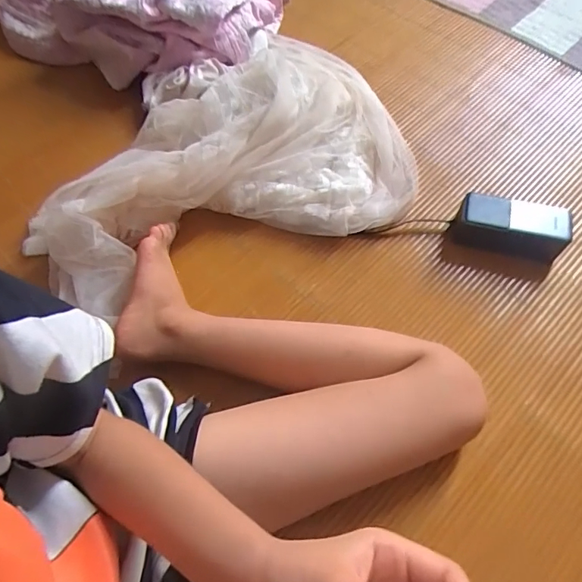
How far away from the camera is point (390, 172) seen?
0.650 meters

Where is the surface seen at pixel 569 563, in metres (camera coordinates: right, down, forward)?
(0.259, 0.254, 0.422)

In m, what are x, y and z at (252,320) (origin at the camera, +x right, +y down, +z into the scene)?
(-0.043, 0.033, 0.507)

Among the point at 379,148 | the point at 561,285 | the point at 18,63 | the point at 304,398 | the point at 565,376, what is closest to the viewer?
the point at 304,398

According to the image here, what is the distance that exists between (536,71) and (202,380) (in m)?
0.780

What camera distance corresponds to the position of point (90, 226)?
537 millimetres

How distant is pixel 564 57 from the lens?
0.811 metres

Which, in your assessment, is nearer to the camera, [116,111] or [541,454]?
[541,454]

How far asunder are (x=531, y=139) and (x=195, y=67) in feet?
1.893

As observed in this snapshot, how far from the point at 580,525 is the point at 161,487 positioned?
15.98 inches

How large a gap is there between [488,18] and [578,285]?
583 millimetres

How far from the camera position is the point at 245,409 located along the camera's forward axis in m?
0.437

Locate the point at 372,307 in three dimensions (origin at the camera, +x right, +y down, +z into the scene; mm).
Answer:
(103, 21, 574)

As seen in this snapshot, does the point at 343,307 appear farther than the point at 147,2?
No

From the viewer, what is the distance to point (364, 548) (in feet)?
0.702

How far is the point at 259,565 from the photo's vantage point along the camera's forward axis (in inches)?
8.49

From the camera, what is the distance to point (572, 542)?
16.95 inches

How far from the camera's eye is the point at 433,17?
0.862 meters

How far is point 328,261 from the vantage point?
23.28 inches

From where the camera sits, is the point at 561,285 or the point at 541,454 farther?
the point at 561,285

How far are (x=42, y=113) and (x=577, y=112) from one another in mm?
929

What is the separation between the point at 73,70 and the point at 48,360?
815mm

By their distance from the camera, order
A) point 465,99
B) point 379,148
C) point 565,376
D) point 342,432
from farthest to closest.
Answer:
1. point 465,99
2. point 379,148
3. point 565,376
4. point 342,432
